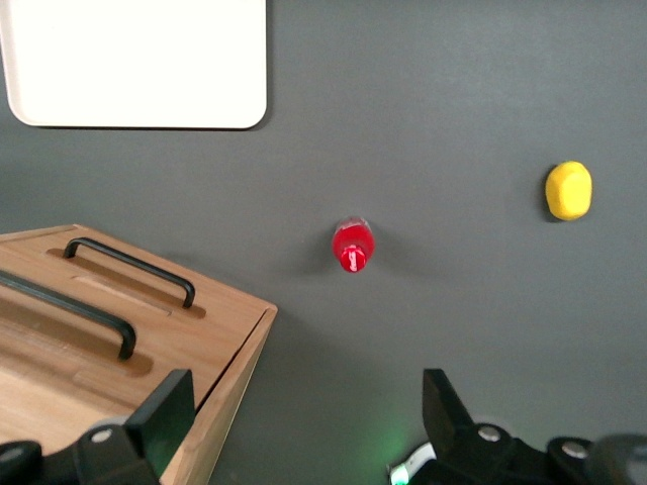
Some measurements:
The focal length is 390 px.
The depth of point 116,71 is 0.55 m.
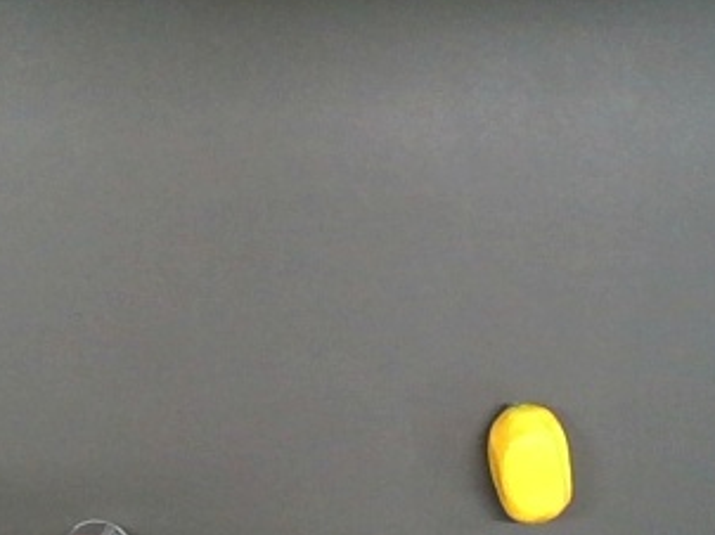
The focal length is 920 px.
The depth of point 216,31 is 0.61 m.
